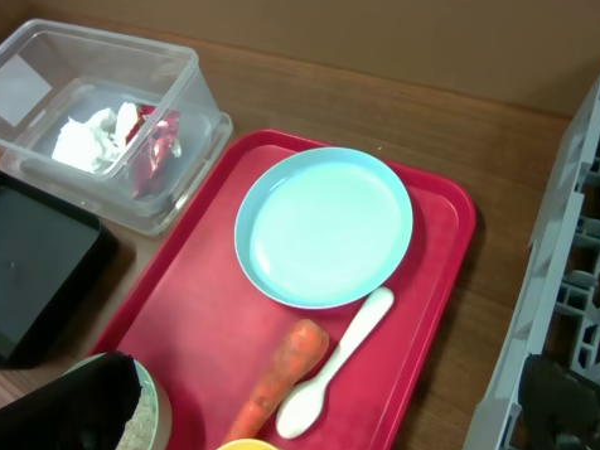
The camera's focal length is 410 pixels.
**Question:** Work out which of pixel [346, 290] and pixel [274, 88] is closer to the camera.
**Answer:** pixel [346, 290]

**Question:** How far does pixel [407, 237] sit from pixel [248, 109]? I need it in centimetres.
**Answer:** 29.1

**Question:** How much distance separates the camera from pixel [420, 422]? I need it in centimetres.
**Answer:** 33.1

